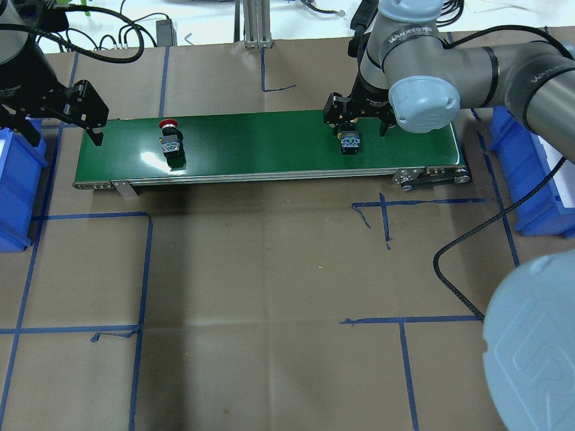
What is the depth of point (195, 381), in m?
0.751
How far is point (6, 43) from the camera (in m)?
0.416
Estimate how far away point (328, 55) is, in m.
1.048
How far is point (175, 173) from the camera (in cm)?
85.5
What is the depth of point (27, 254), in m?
0.870
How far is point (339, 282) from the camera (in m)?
0.809
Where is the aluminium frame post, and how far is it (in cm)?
(257, 18), 98.7 cm
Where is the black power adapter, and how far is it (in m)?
(166, 35), 1.209 m
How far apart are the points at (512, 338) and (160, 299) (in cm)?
66.8
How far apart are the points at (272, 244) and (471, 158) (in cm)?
47.2
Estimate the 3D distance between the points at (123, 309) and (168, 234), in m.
0.170
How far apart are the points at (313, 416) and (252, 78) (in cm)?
76.1
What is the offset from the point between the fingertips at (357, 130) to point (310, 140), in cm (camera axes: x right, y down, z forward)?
-8.5, 1.0, 4.9
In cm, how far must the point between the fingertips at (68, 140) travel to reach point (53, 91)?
11.1
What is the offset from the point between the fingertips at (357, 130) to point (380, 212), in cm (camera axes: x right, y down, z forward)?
5.8, 15.9, 4.6
